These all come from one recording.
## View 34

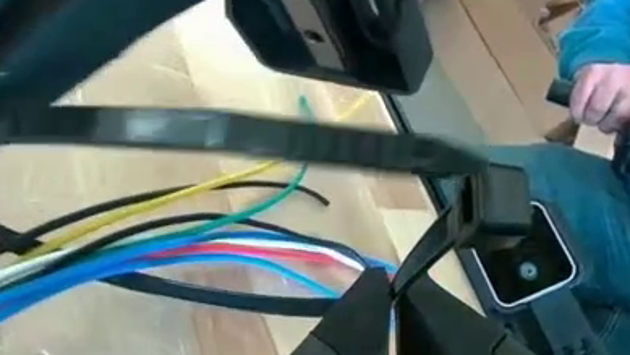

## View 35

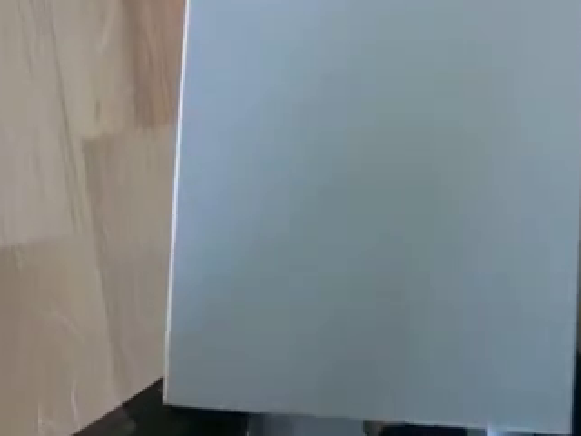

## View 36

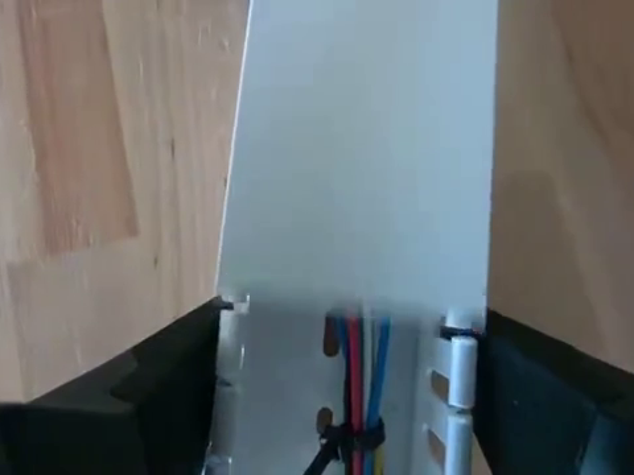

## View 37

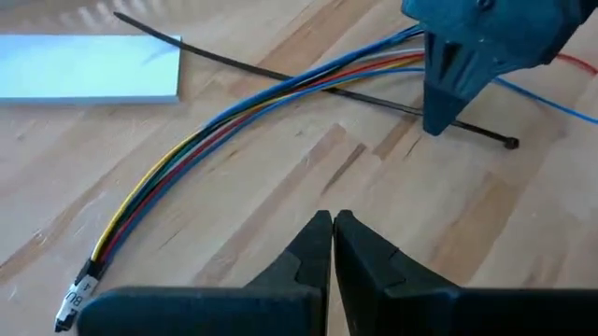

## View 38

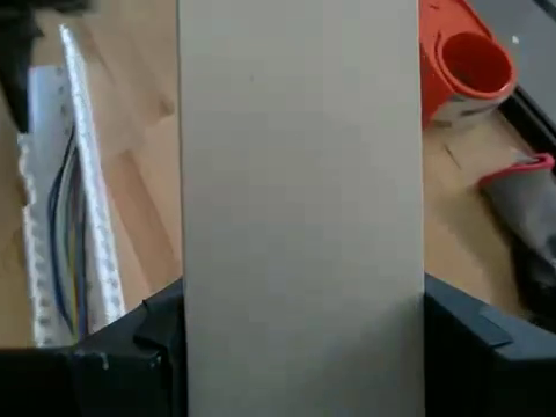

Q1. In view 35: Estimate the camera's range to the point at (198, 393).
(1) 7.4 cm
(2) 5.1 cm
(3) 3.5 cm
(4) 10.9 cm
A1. 1

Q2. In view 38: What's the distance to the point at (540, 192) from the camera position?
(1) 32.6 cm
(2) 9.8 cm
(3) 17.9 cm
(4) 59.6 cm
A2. 1

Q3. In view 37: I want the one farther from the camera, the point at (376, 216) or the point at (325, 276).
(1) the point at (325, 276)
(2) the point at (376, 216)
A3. 2

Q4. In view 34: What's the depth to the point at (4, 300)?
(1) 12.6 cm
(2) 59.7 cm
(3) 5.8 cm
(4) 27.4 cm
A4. 1

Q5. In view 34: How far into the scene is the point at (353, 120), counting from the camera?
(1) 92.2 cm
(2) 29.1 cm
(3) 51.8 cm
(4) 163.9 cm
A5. 2

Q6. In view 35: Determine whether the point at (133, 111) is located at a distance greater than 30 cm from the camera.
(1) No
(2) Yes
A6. 1

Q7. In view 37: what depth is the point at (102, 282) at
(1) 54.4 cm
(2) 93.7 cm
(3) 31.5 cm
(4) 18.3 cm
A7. 4

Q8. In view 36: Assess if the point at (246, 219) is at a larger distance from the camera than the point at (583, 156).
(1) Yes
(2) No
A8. 2

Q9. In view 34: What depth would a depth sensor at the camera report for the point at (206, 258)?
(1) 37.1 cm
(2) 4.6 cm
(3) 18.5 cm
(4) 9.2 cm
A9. 3

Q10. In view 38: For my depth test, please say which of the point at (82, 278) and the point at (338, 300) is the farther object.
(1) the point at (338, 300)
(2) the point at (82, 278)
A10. 2

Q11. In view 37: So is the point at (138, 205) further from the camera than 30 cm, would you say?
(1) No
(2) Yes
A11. 1

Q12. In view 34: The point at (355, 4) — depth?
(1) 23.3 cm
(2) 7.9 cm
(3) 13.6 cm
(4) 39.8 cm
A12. 3

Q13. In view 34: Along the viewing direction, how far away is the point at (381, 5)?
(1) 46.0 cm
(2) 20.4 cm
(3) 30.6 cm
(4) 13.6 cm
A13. 4

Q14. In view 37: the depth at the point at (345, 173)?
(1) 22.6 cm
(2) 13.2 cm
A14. 1

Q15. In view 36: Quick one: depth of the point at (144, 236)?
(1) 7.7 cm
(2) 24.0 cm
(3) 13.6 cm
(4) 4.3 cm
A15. 3

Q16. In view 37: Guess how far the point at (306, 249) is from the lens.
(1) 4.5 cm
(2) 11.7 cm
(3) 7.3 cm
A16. 3

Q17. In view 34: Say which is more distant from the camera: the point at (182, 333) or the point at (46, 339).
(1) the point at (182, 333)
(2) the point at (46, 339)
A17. 1

